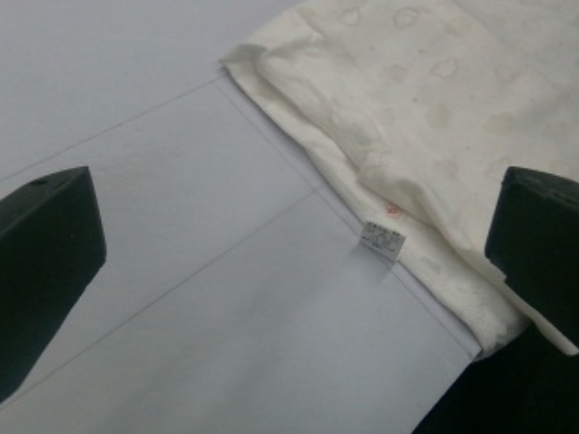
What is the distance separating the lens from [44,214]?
6.6 cm

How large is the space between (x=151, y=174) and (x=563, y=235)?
17.2 centimetres

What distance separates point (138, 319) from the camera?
16.1cm

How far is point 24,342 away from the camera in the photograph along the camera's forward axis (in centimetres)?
6.3

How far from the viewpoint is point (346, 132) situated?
0.22 meters

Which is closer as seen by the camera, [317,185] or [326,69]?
[317,185]

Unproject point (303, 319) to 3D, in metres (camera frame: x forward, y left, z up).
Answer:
(0.174, -0.006, -0.045)

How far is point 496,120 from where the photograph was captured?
24.4 cm

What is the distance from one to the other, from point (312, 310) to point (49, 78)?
19.0cm

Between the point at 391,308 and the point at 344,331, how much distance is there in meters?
0.03

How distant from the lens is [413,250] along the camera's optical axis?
0.20 metres

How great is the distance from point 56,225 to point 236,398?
11.1 cm

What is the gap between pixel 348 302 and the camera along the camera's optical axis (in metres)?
0.18

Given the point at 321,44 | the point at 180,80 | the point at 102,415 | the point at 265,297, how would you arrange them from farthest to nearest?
the point at 321,44 → the point at 180,80 → the point at 265,297 → the point at 102,415

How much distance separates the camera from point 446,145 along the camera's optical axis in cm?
23.3

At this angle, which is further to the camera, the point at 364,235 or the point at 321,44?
the point at 321,44

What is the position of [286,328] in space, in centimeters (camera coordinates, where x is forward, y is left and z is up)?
(17.1, 0.1, -4.8)

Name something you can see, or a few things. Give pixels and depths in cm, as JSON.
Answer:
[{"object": "small label", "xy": [380, 241], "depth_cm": 18.7}, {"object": "garment", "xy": [447, 93], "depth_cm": 24.8}]
